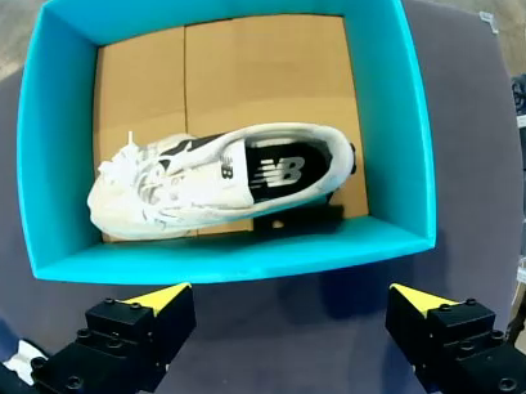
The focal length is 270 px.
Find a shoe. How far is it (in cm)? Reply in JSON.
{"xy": [175, 186], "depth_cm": 21.7}
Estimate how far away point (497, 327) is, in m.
0.367
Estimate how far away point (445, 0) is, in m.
1.111
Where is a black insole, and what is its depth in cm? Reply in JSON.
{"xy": [283, 169], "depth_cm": 26.7}
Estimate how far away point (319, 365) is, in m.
0.335
